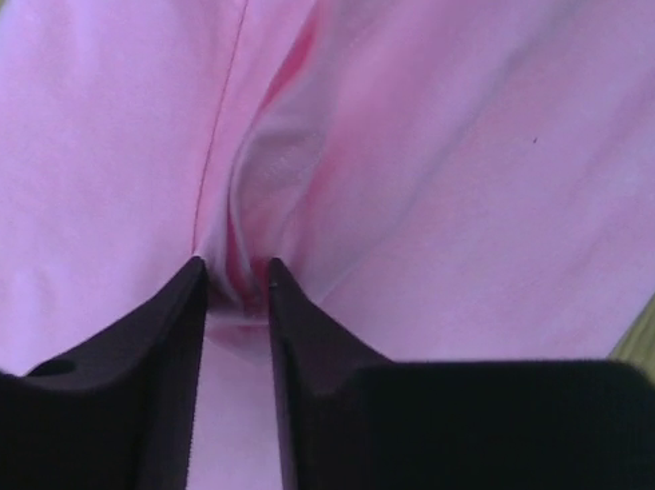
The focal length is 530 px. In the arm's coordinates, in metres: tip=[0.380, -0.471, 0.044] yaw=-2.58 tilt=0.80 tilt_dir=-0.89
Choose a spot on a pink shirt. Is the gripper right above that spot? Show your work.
Pink shirt: at (427, 118)
Going straight down, the gripper lands at: (233, 269)
Gap right in the image ≈ 0.054 m
Gap up in the image ≈ 0.042 m
Image right, in the arm's axes = (cos(yaw), sin(yaw)) = (cos(-2.58), sin(-2.58)) = (-0.846, -0.533)
Image up, in the arm's axes = (-sin(yaw), cos(yaw)) = (0.533, -0.846)
Move = gap right * image right + gap up * image up = 0.054 * (-0.846, -0.533) + 0.042 * (0.533, -0.846) = (-0.023, -0.064) m
Target = tip + move = (0.380, -0.471) + (-0.023, -0.064) = (0.357, -0.535) m
Length of the move = sqrt((-0.023)^2 + (-0.064)^2) = 0.068 m
Lined up (within 0.02 m)? 0.068 >= 0.02, so no
